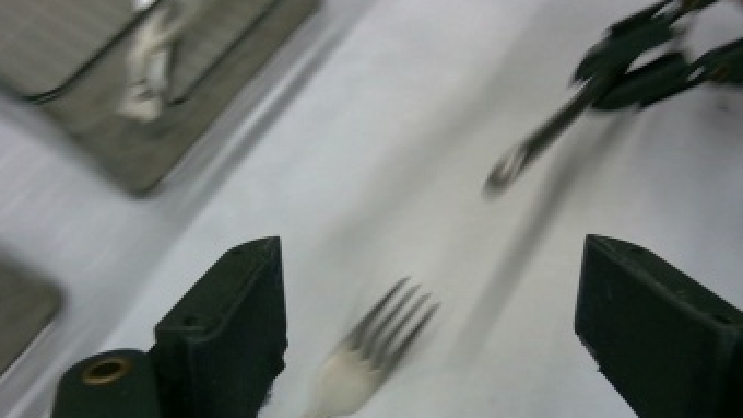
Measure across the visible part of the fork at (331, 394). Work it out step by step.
True span ≈ 1.9 cm
Edge pixels: (316, 382), (352, 411)
Span in the image = sqrt((352 - 316)^2 + (411 - 382)^2) = 46 px
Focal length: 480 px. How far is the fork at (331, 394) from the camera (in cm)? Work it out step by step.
Depth = focal length * true span / span in the image = 480 * 1.9 / 46 = 19.8 cm
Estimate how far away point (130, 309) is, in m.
0.198
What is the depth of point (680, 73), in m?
0.181
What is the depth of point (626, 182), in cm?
24.0
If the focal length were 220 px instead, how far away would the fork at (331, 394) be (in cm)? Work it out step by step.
Depth = focal length * true span / span in the image = 220 * 1.9 / 46 = 9.1 cm
